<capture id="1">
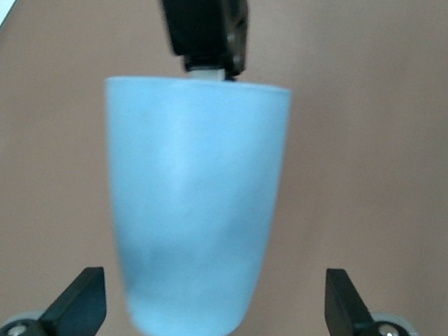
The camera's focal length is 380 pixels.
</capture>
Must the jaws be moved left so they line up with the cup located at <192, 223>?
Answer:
Yes
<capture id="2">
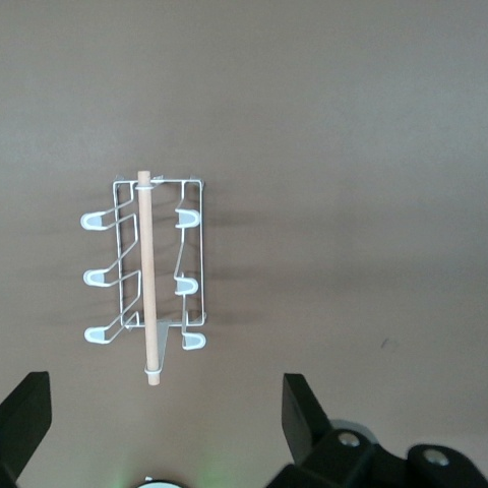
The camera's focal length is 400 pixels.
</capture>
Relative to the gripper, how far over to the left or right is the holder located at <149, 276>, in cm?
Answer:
3.6 to the left
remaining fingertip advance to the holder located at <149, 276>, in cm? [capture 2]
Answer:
27.6
